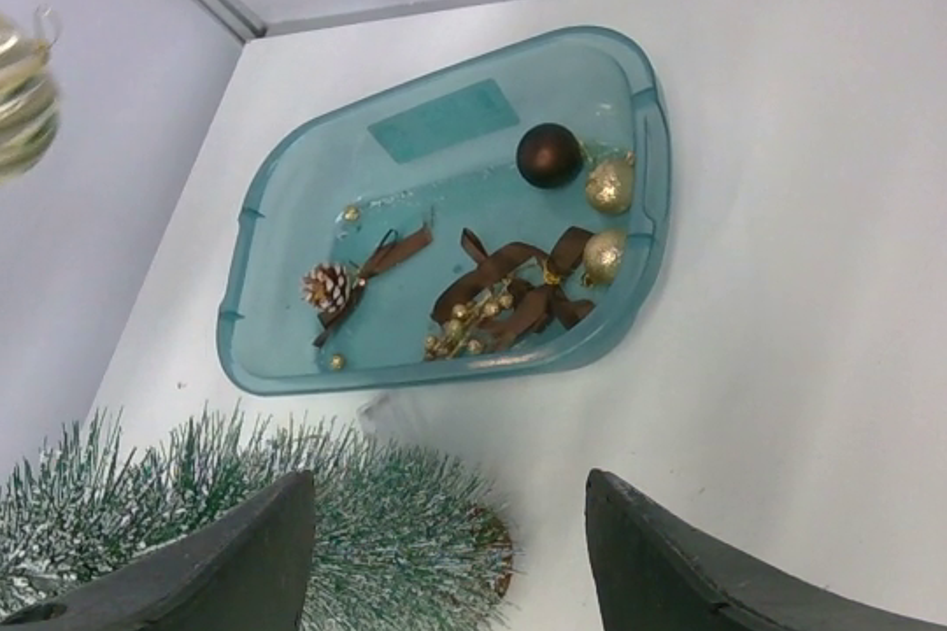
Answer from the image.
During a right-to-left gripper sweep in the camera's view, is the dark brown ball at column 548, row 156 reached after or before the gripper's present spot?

before

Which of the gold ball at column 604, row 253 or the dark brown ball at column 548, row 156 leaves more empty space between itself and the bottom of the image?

the dark brown ball

